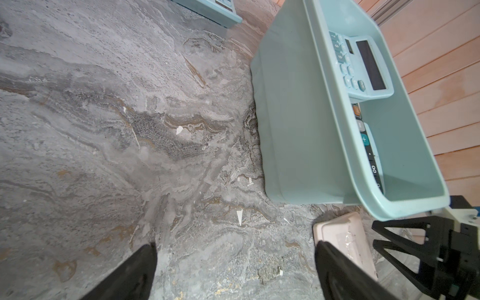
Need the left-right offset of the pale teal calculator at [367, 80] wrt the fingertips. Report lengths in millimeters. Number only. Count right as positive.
202

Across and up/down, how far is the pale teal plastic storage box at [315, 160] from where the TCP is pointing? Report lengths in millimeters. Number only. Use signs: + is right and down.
[78, -8]

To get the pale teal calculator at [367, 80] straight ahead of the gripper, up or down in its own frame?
up

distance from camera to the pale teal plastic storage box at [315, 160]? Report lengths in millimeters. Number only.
163

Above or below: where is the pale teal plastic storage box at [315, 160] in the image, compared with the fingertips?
above

